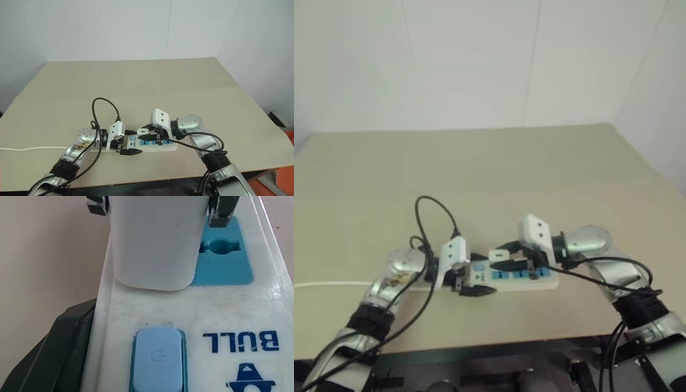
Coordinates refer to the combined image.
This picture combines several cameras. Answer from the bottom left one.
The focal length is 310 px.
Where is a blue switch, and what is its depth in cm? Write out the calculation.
Pixel: (160, 365)
Edge pixels: (132, 365), (182, 365)
Apparent size = 182 − 132 = 50 px
Actual size ≈ 1.2 cm
Depth = focal length × actual size ÷ apparent size = 310 × 1.2 ÷ 50 = 7.4 cm
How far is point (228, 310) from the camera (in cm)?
8.7
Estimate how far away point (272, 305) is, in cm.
8.8
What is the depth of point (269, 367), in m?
0.07
